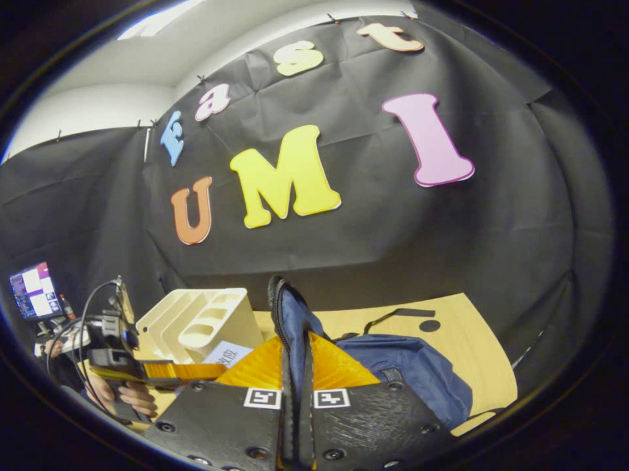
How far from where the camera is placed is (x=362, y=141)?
53.7 centimetres

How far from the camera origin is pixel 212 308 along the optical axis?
0.462m

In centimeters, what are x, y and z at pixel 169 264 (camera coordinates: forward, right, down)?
(98.5, -80.1, 16.6)

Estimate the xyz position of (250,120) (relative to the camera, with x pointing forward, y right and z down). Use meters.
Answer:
(0.700, -0.230, -0.519)

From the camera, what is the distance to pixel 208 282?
0.846 m

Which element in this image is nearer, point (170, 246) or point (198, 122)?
point (198, 122)

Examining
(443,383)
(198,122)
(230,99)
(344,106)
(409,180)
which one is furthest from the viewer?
(198,122)

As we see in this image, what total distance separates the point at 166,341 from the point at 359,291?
56.1cm

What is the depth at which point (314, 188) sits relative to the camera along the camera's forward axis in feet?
2.016

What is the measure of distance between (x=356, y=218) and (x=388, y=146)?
0.241 meters

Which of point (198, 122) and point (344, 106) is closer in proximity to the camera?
point (344, 106)

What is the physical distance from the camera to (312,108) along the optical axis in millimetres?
596

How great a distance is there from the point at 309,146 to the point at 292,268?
43.4cm

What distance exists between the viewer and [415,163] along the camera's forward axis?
476mm

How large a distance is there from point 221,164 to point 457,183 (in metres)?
0.819

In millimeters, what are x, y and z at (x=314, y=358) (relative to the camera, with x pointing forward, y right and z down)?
(99, 1, 75)

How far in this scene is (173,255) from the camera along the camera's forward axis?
0.956 m

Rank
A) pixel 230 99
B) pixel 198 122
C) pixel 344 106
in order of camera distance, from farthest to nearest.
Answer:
pixel 198 122
pixel 230 99
pixel 344 106

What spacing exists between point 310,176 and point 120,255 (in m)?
1.140

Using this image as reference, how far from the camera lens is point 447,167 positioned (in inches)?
17.00

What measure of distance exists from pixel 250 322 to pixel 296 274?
243mm

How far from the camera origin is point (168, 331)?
389 mm

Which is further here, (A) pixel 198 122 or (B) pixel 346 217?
(A) pixel 198 122
